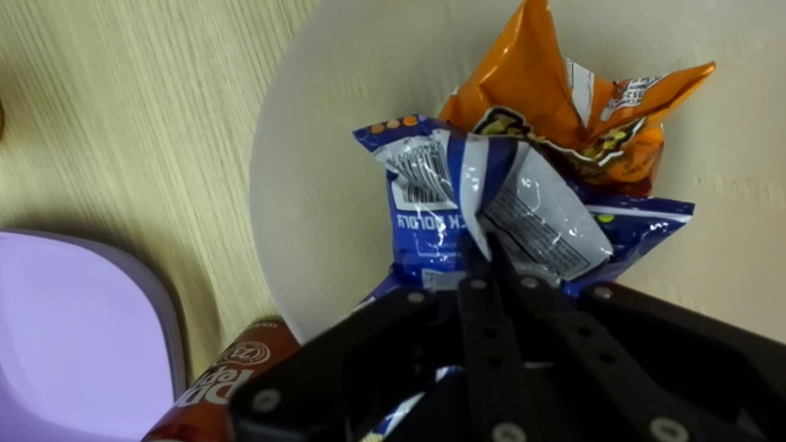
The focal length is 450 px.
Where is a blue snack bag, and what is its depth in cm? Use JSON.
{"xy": [424, 228], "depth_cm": 15.5}
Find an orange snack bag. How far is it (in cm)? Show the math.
Position in the image: (522, 80)
Edge pixels: (489, 52), (663, 129)
Span in the image = √((663 − 489)² + (129 − 52)²) = 190 px
Physical span ≈ 7.1 cm
Distance from the camera = focal length × physical span ÷ span in the image = 450 × 7.1 ÷ 190 = 16.8 cm
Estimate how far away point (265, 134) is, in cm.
16.2
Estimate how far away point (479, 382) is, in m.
0.080
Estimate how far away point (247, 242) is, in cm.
27.4
